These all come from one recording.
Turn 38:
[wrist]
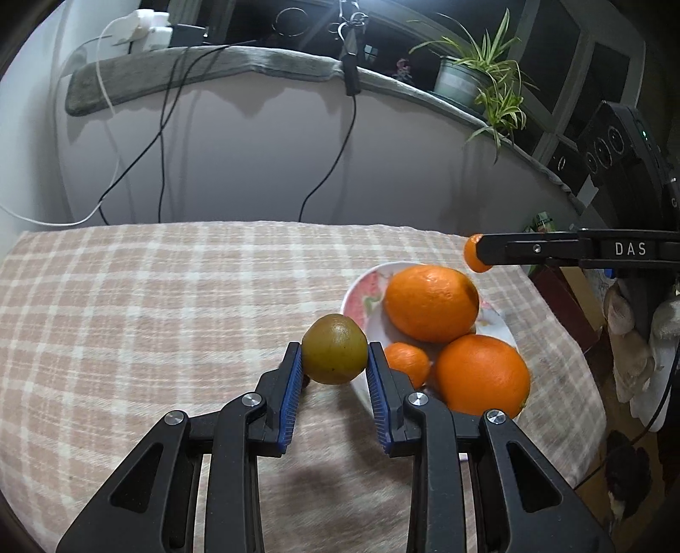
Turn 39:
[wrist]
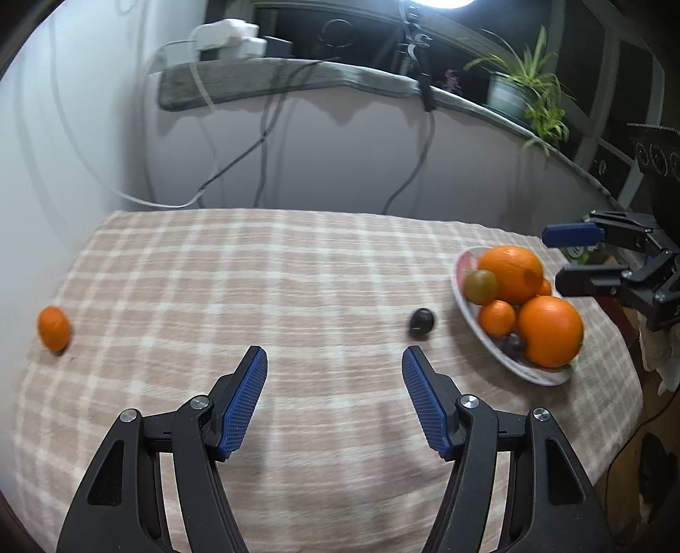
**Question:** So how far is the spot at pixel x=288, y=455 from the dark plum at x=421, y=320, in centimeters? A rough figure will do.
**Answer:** 14

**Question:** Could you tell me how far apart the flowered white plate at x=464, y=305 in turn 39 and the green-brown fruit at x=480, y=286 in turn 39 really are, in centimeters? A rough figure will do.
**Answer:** 2

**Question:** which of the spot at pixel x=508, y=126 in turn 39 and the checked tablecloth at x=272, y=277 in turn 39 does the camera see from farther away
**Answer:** spot at pixel x=508, y=126 in turn 39

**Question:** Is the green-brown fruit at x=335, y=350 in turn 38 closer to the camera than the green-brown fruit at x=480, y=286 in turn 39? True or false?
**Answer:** True.

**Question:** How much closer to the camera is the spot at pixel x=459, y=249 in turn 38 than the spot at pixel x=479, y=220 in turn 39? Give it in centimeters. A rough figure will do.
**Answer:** 20

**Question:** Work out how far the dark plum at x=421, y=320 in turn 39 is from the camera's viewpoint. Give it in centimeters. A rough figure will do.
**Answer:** 20

